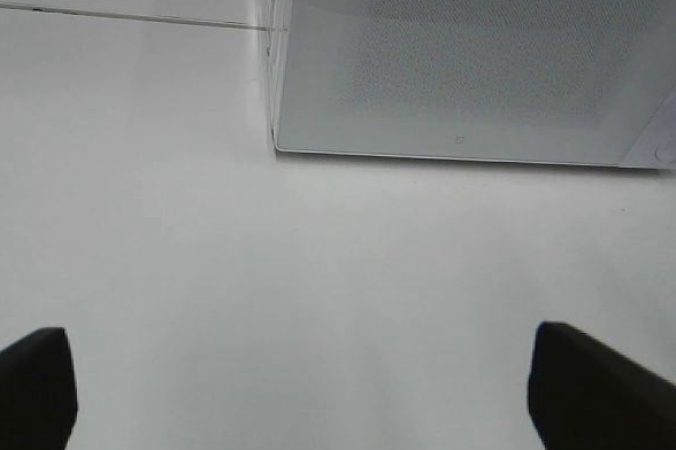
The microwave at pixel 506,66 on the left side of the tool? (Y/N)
N
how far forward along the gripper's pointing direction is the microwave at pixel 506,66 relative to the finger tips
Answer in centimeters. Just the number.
39.5
